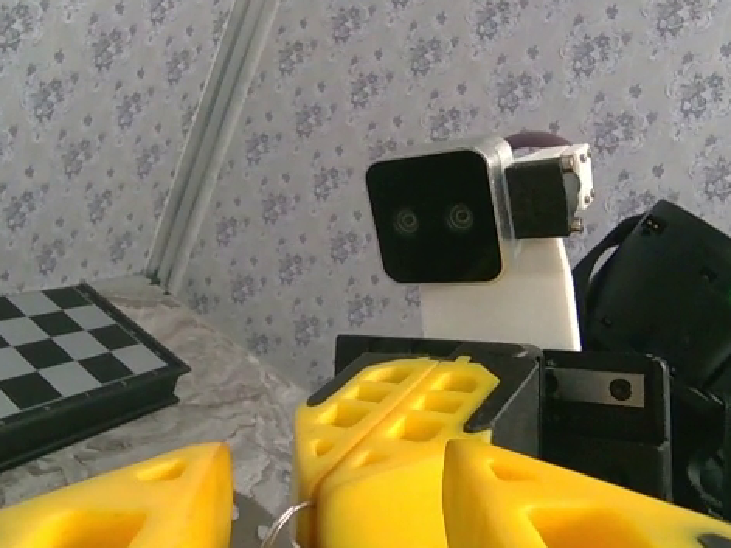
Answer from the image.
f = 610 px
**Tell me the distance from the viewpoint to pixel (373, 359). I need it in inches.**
7.2 inches

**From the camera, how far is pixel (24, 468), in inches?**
18.5 inches

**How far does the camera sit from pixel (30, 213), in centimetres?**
66.5 centimetres

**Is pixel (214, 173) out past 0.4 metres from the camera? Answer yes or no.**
Yes

